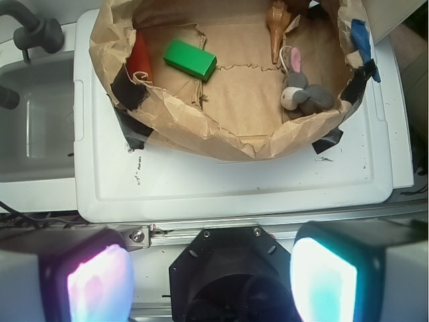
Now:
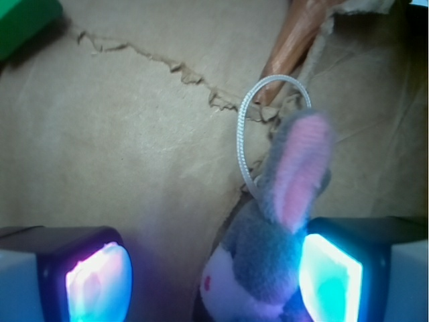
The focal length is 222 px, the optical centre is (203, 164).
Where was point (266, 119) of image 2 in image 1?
[278, 67]
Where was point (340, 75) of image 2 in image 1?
[293, 47]
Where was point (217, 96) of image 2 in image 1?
[263, 67]
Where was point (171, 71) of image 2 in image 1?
[248, 67]
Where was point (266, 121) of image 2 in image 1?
[278, 68]
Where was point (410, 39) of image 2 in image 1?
[311, 23]
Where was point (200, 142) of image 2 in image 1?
[264, 81]
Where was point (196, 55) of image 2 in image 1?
[252, 60]
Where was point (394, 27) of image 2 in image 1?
[304, 22]
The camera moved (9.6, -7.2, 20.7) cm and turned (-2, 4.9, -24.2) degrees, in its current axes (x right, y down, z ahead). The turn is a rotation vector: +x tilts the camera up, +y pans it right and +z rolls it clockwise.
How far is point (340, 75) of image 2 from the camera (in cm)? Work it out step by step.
In image 1: (293, 47)
Lens distortion: too large to triangulate
Estimated depth ≈ 8.6 cm
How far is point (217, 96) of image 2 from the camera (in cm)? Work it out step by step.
In image 1: (263, 67)
Lens distortion: small
With the camera's turn undone = (263, 67) rotated by (2, -4.9, 24.2) degrees = (280, 90)
Parallax in x = 280 − 217 = 63 px
Pixels from centre = 280 − 203 = 77 px
Depth = (focal length × move right − pixels from centre × move ahead) ÷ parallax = (222 × 9.6 − 77 × 20.7) ÷ 63 = (2131.2 − 1593.9) ÷ 63 = 537.3 ÷ 63 = 8.5 cm
